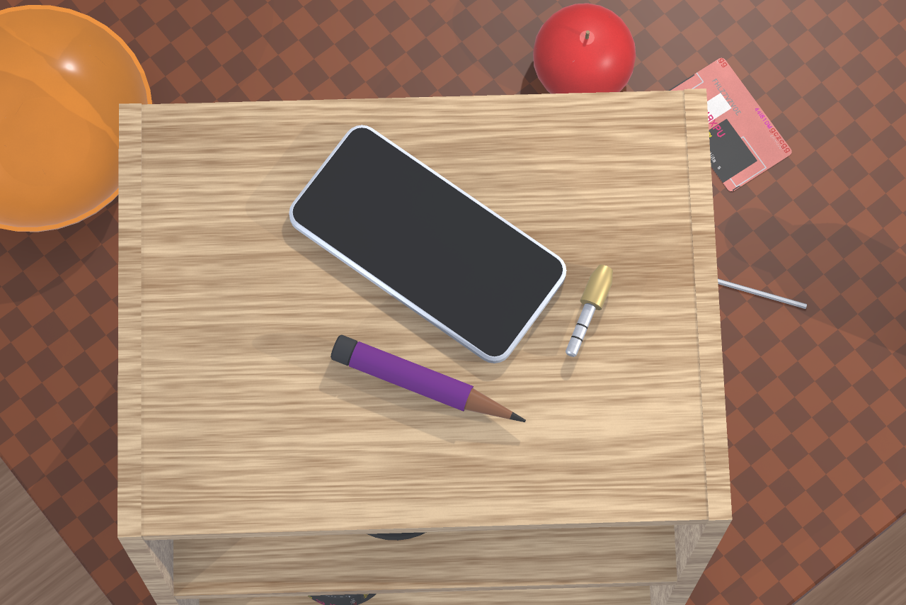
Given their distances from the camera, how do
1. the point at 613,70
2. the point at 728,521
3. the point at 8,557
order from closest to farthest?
the point at 728,521 < the point at 613,70 < the point at 8,557

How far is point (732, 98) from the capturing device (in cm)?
189.2

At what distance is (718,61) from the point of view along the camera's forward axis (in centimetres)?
190.0

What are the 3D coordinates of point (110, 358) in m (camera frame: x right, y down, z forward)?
(-0.234, 0.038, 1.838)

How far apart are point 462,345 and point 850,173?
527mm

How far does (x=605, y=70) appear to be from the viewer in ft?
6.03

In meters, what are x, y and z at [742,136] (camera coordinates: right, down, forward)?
(0.203, -0.116, 1.885)

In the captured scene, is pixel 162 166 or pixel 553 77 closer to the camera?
pixel 162 166

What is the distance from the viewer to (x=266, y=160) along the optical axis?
4.823ft

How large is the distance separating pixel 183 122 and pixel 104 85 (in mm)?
414

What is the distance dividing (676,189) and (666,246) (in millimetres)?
33

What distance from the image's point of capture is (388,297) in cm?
145.0

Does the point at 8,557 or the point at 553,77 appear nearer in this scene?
the point at 553,77

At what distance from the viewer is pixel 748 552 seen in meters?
1.80

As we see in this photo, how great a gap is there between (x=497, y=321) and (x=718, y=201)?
47.0cm

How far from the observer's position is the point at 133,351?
1.44 m

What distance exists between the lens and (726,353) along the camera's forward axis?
184.3 cm

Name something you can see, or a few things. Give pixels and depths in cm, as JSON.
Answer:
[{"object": "phone", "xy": [427, 244], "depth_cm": 144.9}, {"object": "marker", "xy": [416, 378], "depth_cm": 142.3}]
